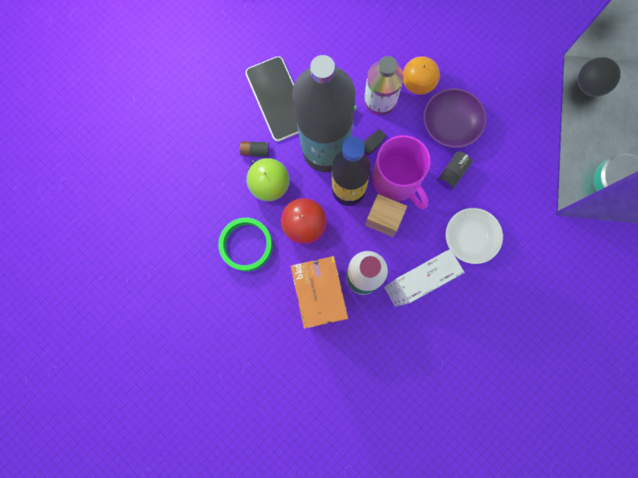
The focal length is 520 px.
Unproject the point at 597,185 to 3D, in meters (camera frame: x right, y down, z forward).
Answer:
(0.484, -0.093, 0.902)

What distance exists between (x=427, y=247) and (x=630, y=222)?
357mm

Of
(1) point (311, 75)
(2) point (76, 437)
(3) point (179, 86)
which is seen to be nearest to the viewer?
(1) point (311, 75)

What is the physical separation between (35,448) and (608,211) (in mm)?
1037

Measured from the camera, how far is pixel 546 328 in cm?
88.6

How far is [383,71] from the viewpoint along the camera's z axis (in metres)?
0.827

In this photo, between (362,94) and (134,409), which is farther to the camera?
(362,94)

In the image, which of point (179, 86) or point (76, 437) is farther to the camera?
point (179, 86)

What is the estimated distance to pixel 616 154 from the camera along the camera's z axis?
92.4 cm

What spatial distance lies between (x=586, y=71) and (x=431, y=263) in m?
0.478

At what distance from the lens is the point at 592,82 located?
893 mm

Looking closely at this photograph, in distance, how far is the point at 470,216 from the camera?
35.69 inches

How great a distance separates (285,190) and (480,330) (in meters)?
0.412

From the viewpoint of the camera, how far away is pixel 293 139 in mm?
953

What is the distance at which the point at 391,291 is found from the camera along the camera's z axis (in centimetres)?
84.3

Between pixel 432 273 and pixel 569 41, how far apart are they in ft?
1.878

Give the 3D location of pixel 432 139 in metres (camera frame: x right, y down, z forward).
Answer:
(0.207, -0.181, 0.945)

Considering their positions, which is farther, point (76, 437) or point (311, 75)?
point (76, 437)

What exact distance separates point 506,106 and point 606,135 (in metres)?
0.183

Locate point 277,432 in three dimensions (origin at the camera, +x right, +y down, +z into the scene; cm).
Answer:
(-7.0, 32.6, 87.2)

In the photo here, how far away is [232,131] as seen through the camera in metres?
0.959

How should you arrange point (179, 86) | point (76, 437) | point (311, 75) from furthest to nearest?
point (179, 86), point (76, 437), point (311, 75)

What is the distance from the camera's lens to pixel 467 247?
908 mm
